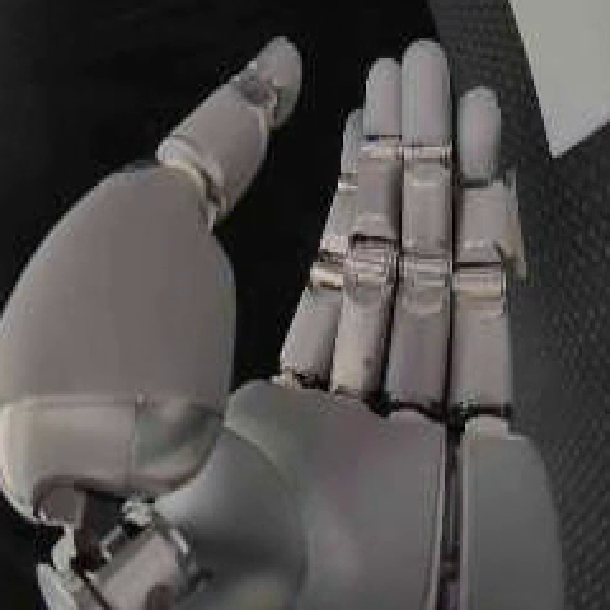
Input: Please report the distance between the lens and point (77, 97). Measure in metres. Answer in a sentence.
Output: Point (77, 97) has a depth from the camera of 0.785m.
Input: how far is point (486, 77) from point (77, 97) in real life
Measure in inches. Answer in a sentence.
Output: Point (486, 77) lies at a distance from point (77, 97) of about 41.1in.
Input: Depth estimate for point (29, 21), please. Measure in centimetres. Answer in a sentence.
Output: The depth of point (29, 21) is 83.3cm.
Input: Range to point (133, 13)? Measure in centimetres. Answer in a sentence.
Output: Along the camera's viewing axis, point (133, 13) is 80.8cm out.
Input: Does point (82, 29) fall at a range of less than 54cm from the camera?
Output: No
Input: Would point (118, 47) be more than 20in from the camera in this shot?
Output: Yes
